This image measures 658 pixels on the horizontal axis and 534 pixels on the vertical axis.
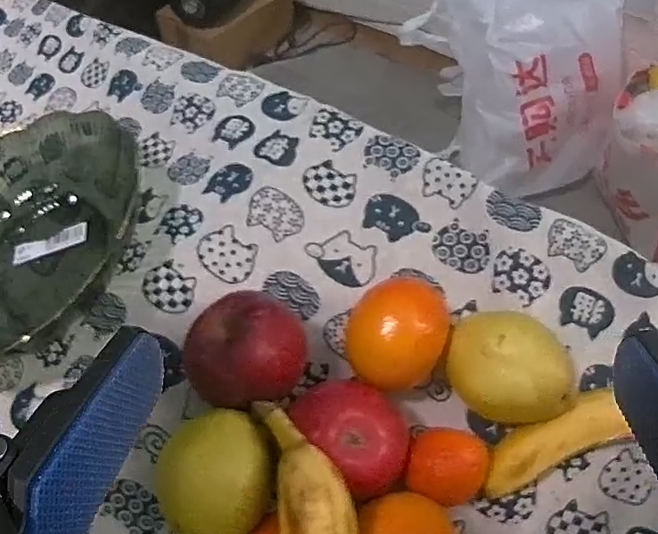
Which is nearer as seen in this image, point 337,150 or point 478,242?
point 478,242

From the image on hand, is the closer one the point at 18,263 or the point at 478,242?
the point at 478,242

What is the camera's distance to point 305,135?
419 mm

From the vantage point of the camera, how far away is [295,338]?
30.5 centimetres

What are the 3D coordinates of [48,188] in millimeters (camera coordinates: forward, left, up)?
(456, 259, 63)

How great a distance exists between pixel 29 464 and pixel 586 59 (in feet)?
2.552

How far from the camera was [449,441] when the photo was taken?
0.291 metres

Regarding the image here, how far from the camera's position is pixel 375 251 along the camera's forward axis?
1.254 feet

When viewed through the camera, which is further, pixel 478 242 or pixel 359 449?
pixel 478 242

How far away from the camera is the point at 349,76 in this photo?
1.003 meters

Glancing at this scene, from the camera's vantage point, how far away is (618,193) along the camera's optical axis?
668 mm

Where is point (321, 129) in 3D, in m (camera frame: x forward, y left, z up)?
(0.420, 0.007, 0.106)

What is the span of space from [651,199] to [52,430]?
70.8cm

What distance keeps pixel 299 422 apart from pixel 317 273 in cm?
12.4

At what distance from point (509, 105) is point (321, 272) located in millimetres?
469

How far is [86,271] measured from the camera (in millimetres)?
402

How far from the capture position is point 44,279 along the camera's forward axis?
15.94 inches

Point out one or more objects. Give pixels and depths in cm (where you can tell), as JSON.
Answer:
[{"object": "white plastic bag", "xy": [537, 87], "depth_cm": 68.7}, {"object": "green glass plate", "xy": [55, 221]}, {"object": "dark red apple", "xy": [247, 350], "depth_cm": 29.1}]
